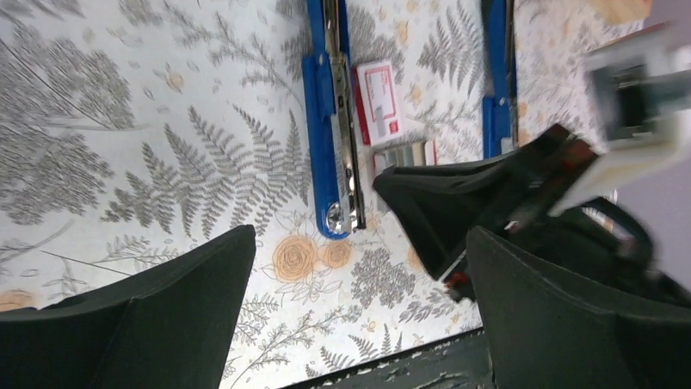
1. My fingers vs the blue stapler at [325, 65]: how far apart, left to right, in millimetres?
left by 28 millimetres
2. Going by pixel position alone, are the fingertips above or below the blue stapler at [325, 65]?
below
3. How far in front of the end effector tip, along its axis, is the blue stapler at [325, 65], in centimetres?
approximately 16.3 centimetres
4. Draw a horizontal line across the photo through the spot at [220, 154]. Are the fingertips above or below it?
below
